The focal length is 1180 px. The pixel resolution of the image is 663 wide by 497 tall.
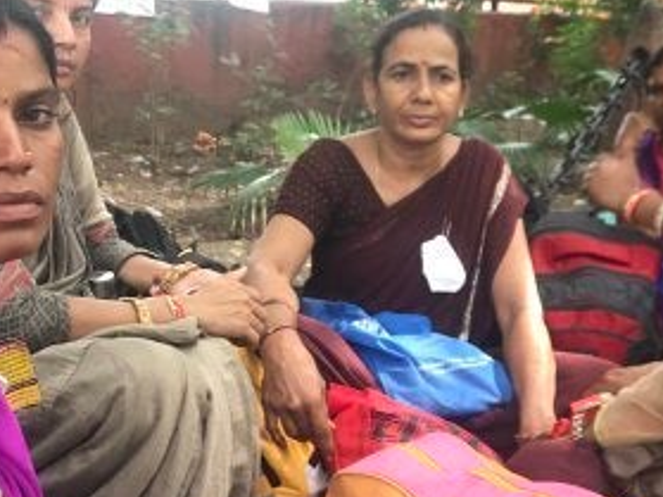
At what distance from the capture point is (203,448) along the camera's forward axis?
2.60m

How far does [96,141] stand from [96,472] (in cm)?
498

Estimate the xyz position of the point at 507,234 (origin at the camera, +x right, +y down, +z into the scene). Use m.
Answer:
(0.48, -0.04, 3.21)

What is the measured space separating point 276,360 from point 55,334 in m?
0.51

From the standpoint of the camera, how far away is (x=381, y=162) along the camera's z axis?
3.24 m

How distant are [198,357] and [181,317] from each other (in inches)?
5.8

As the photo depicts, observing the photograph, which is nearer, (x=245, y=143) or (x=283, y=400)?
(x=283, y=400)

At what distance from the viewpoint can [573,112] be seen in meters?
7.02

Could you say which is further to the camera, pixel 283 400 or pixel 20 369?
pixel 283 400

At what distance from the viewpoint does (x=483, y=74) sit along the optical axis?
9.11m

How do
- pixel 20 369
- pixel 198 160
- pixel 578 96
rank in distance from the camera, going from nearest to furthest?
1. pixel 20 369
2. pixel 198 160
3. pixel 578 96

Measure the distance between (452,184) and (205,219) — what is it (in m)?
3.37

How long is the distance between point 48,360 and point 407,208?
110cm

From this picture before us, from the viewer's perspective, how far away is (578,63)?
29.9ft

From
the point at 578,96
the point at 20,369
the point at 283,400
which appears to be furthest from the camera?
the point at 578,96

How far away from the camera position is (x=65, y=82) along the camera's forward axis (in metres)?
2.71

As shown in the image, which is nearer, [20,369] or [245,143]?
[20,369]

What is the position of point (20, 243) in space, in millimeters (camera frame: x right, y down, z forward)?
(-332, -4, 1309)

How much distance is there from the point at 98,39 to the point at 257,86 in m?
1.03

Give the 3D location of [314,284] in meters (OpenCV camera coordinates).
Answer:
(-0.04, 0.10, 3.35)

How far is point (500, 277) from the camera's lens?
10.5 ft

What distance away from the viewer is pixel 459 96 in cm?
322

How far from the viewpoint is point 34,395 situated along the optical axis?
2356 millimetres
